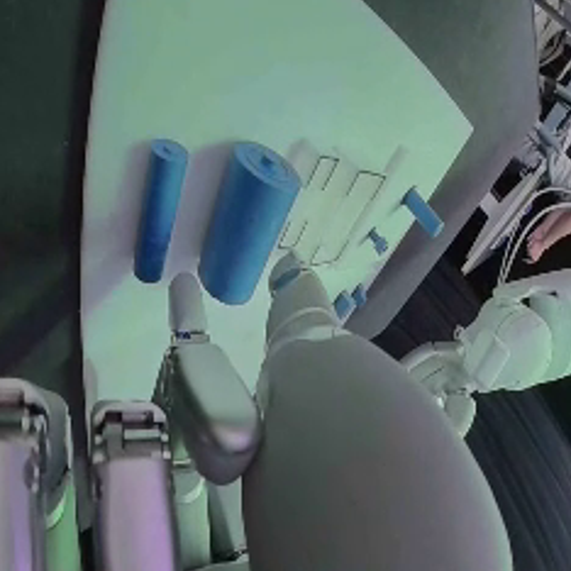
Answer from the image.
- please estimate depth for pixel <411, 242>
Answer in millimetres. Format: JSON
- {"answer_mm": 495}
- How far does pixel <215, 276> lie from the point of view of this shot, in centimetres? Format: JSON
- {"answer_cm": 16.2}
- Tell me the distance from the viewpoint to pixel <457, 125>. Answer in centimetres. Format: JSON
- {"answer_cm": 31.2}
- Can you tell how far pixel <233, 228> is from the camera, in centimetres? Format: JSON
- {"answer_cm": 14.7}
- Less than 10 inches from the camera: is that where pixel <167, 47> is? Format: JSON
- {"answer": true}
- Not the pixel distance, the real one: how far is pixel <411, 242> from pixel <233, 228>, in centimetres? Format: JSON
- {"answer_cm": 41.1}
